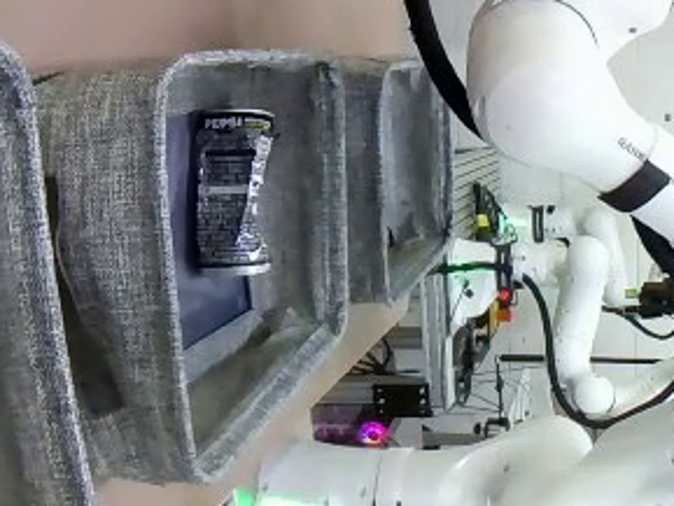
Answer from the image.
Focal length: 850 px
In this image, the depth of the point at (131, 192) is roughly 15 inches.
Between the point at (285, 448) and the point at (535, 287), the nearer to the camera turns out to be the point at (285, 448).
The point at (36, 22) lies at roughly 17 inches from the camera.
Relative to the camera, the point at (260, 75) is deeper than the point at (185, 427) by 9 inches.
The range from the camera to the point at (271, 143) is 25 inches.
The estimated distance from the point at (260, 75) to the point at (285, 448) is 21 inches.
